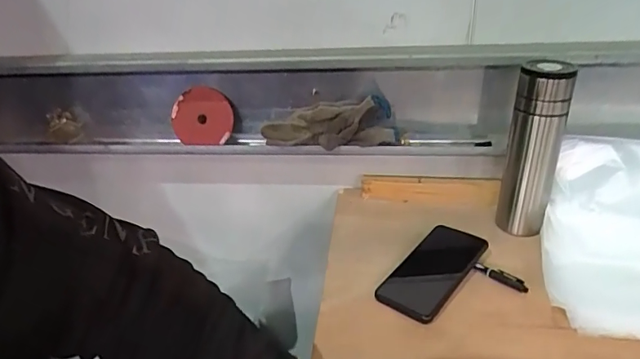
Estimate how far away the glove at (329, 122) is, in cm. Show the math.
Endpoints: (260, 128), (392, 116)
Physical span ≈ 20.4 cm
Apparent span = √((392 - 260)² + (128 - 116)²) = 133 px
Focal length ≈ 460 px
Depth = focal length · physical span / apparent span = 460 · 20.4 / 133 = 70.6 cm
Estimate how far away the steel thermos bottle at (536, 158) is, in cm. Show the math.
Endpoints: (550, 60), (516, 236)
Physical span ≈ 25.2 cm
Apparent span = √((550 - 516)² + (236 - 60)²) = 179 px
Depth = focal length · physical span / apparent span = 460 · 25.2 / 179 = 64.8 cm
